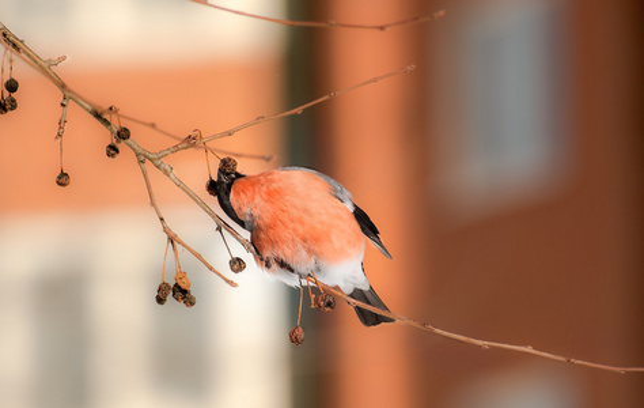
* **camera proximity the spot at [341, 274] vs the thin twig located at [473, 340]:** the thin twig located at [473, 340]
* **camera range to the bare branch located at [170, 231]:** 84.1 cm
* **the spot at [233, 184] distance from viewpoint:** 90.6 cm
